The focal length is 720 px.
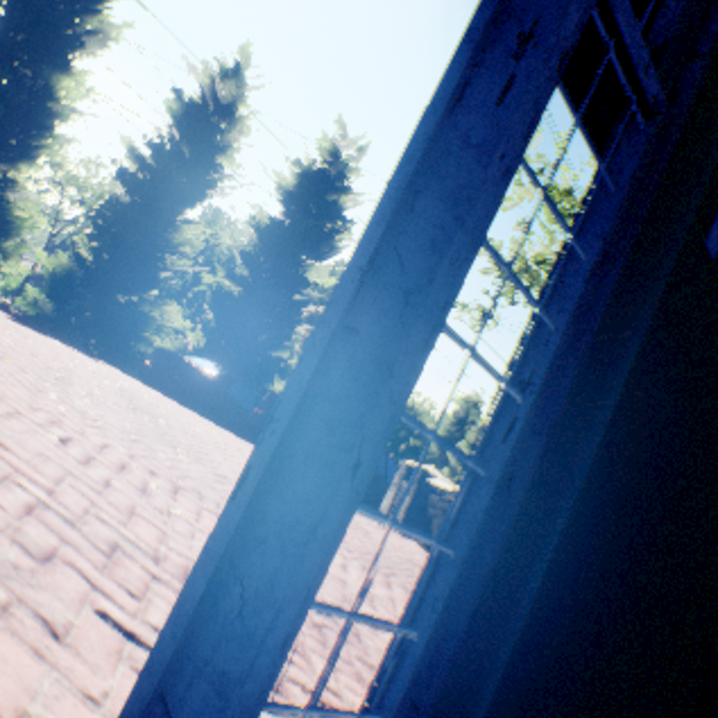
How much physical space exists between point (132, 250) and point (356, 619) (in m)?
15.9

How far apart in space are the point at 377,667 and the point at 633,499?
2.42 feet

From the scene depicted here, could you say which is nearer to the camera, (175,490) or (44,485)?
(44,485)

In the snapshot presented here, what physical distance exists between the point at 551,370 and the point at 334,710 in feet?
5.95

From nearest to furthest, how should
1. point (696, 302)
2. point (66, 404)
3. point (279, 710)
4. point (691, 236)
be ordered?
point (691, 236) < point (696, 302) < point (279, 710) < point (66, 404)

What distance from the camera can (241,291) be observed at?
24.3 m

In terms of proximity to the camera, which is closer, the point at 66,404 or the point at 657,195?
the point at 657,195

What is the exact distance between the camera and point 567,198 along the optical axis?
116ft

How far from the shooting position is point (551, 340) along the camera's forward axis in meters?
1.68

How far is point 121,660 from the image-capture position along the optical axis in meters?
2.19

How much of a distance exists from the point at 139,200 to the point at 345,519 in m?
20.3

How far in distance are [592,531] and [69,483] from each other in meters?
2.71

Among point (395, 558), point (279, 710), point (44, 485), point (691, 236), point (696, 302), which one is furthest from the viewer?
point (395, 558)

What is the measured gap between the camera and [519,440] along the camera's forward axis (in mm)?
1662

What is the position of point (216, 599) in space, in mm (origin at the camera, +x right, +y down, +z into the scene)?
(-221, 351, 1123)

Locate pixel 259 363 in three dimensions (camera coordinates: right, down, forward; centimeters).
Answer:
(-330, 7, 2340)

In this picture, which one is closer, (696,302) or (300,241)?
(696,302)

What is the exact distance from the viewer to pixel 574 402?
172 centimetres

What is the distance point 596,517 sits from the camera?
1.78m

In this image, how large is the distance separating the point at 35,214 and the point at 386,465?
1004 cm

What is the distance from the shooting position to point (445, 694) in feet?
5.39

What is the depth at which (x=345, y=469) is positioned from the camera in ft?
3.67

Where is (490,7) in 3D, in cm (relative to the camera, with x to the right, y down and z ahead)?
(22, -61, 124)
